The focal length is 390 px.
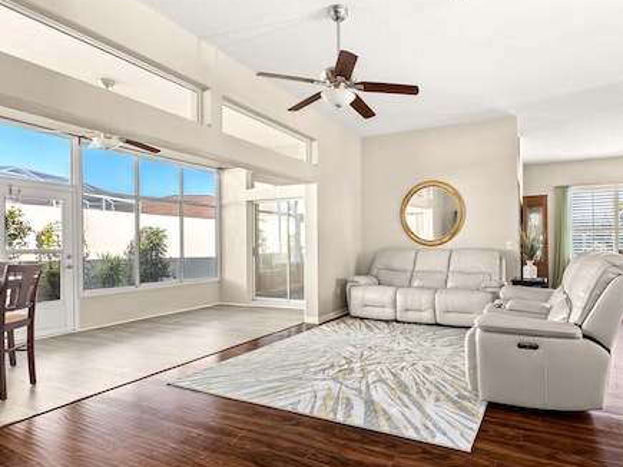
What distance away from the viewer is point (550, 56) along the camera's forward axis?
12.0 ft

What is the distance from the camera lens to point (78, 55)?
3.20 meters

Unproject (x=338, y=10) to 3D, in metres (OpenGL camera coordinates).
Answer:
(0.24, 1.77, -3.17)

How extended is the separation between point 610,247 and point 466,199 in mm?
4582

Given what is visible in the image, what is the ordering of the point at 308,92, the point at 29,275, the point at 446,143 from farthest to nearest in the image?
the point at 446,143 → the point at 308,92 → the point at 29,275

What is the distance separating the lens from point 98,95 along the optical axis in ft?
10.1

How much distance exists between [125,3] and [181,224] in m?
4.45

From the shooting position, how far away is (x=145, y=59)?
135 inches

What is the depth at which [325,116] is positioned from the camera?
18.8 feet

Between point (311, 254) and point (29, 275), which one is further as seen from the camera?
point (311, 254)

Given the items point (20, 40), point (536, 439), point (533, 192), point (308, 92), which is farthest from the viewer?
point (533, 192)

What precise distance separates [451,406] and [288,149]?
4.06m

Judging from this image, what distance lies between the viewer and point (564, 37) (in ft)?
10.9

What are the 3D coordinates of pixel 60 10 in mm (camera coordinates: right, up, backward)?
(-1617, 1463, -2908)

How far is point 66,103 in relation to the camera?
2879mm

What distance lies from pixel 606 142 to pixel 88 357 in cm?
841

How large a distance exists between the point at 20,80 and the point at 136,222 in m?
4.22

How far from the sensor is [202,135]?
3.80m

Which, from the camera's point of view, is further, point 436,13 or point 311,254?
point 311,254

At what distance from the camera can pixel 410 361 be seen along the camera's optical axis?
351cm

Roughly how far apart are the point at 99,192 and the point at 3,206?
1155 mm

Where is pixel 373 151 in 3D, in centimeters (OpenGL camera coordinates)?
(109, 139, -661)
